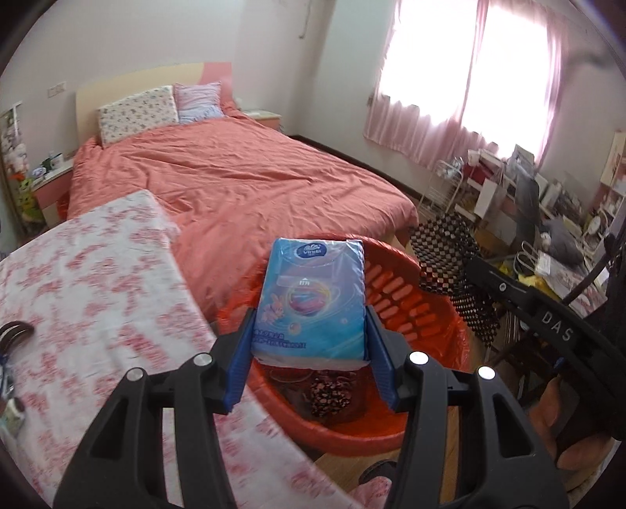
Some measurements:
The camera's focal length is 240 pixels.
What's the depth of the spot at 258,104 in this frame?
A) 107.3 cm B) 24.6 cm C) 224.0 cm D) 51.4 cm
C

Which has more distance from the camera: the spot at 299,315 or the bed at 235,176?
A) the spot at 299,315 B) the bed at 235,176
B

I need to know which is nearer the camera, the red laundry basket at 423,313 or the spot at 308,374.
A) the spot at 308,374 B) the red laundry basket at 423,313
B

